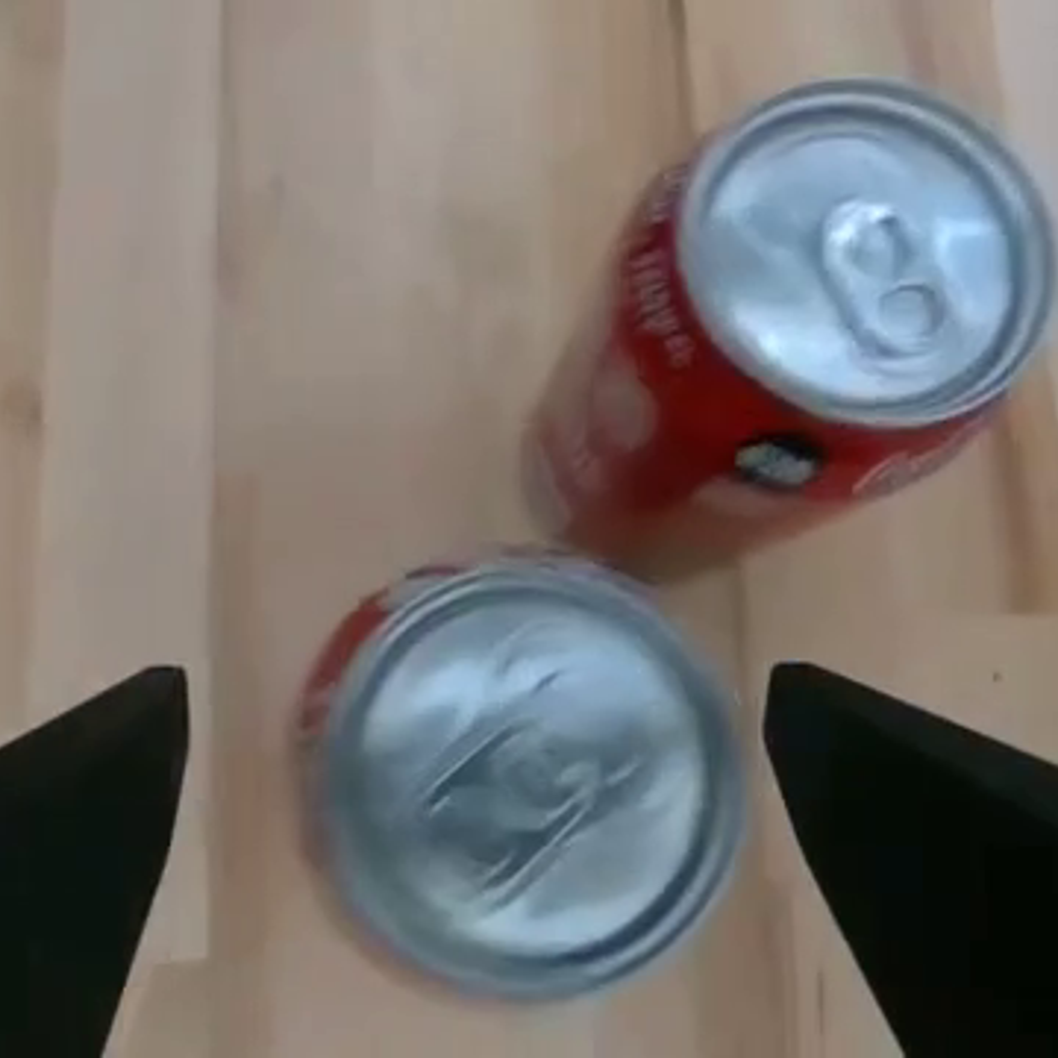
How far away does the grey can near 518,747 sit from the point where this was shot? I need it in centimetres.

around 12.2 cm

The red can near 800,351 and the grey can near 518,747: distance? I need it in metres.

around 0.068 m

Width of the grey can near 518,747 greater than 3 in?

no

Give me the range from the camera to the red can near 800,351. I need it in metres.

around 0.135 m

